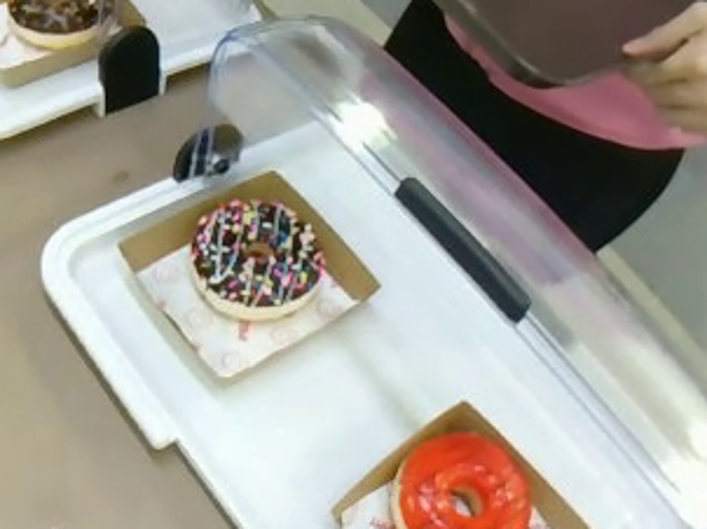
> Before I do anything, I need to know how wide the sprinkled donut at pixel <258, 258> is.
roughly 9.1 cm
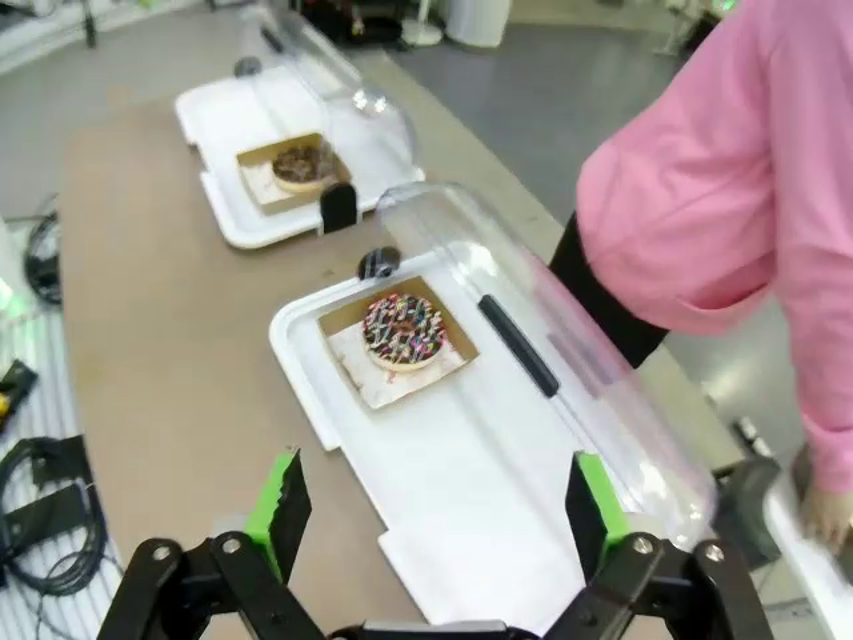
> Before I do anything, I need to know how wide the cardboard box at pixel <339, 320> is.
roughly 14.4 cm
